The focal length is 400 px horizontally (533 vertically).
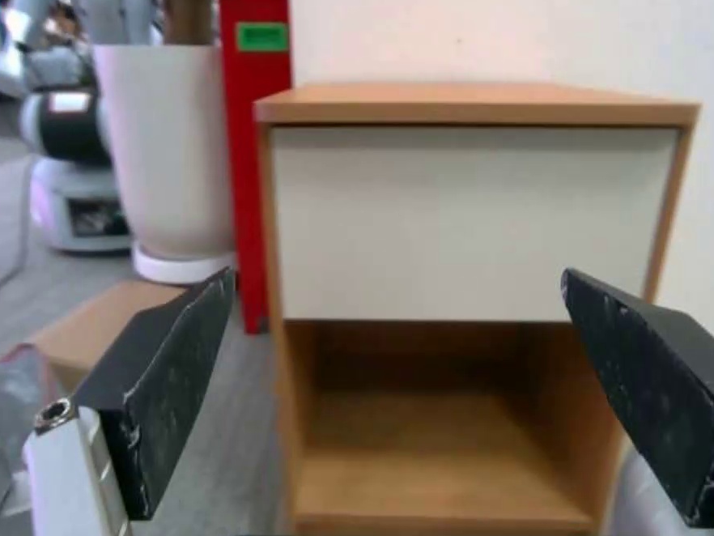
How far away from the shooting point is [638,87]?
617 mm

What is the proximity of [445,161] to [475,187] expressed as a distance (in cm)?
3.3

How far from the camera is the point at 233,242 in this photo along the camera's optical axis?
104.1 centimetres

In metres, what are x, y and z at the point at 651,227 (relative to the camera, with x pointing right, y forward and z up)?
(0.272, 0.362, 0.028)

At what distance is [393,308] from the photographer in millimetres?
399

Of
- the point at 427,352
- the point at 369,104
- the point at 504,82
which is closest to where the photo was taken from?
the point at 369,104

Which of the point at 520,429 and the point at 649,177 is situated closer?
the point at 649,177

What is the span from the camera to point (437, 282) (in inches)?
15.21

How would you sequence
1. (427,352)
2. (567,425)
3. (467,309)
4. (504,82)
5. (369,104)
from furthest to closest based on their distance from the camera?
(427,352) > (504,82) > (567,425) > (467,309) > (369,104)

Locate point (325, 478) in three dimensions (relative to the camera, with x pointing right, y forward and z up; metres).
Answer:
(-0.043, 0.526, -0.210)

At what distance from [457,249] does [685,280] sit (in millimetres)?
590

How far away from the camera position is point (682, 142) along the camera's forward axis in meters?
0.333

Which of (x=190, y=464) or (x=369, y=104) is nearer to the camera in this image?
(x=369, y=104)

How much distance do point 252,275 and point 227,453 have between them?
0.333 meters

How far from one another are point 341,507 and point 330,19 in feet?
1.751

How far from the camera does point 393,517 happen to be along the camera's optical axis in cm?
48.5

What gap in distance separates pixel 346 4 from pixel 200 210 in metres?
0.546

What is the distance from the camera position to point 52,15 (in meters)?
1.423

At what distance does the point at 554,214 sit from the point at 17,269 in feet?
4.936

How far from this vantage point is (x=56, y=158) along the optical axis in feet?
3.741

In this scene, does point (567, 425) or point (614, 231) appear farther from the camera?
point (567, 425)

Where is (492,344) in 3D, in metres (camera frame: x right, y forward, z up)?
(0.248, 0.722, -0.105)

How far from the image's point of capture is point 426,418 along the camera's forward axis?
23.98 inches
